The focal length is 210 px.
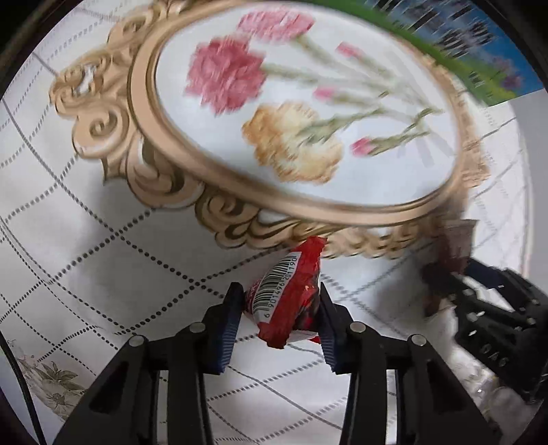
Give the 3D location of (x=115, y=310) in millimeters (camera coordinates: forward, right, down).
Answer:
(107, -111, 54)

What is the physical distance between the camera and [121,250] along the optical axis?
0.103 meters

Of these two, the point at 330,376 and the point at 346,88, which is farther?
the point at 330,376

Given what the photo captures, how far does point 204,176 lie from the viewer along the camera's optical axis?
0.102 m

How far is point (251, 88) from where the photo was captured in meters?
0.092

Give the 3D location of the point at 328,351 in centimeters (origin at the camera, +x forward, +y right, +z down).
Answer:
(7.8, 2.2, 5.1)

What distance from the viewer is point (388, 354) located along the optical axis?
0.062 meters

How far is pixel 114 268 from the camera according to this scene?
104 mm

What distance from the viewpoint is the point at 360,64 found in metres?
0.093

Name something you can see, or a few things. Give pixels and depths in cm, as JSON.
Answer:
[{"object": "red snack packet", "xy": [288, 294], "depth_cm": 8.6}]

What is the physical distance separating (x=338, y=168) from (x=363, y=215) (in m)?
0.031

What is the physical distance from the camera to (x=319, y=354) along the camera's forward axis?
0.136 meters

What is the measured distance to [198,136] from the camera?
9.5 cm

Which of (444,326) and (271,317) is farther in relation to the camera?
(444,326)

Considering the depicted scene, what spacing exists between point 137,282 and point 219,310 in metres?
0.064

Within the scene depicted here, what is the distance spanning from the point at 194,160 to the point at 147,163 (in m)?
0.028

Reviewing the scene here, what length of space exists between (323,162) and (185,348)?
0.354ft

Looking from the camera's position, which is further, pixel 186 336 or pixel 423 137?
pixel 423 137
